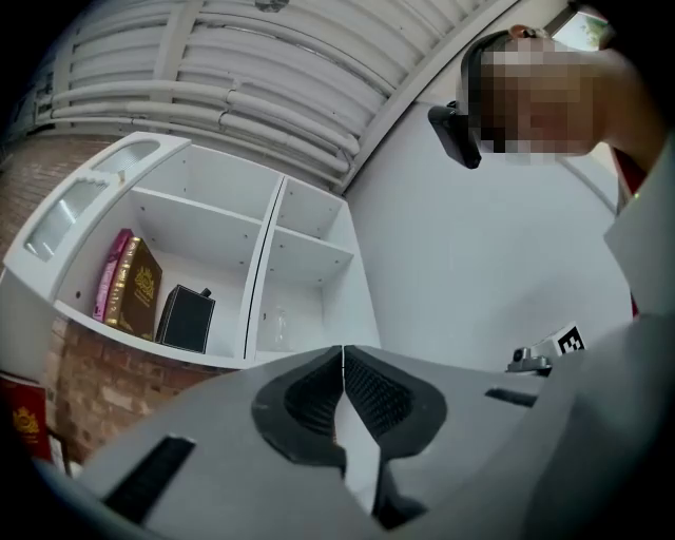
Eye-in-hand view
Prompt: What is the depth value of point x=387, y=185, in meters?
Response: About 1.012 m

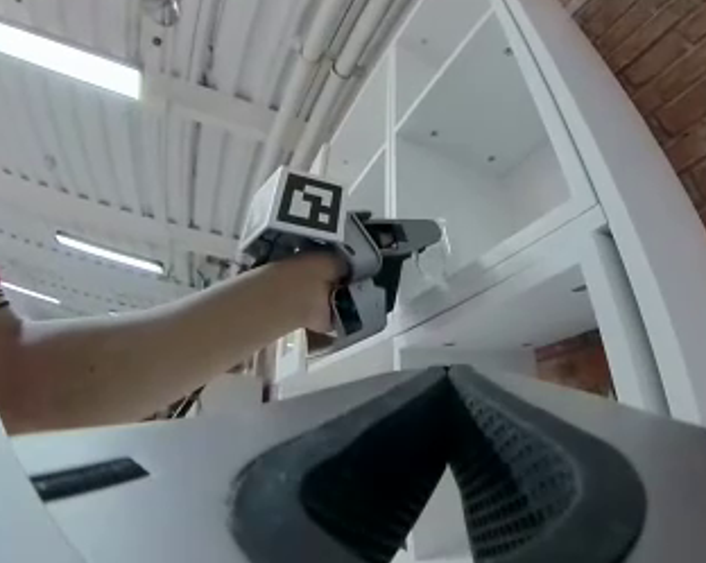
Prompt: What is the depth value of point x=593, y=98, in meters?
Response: About 0.227 m

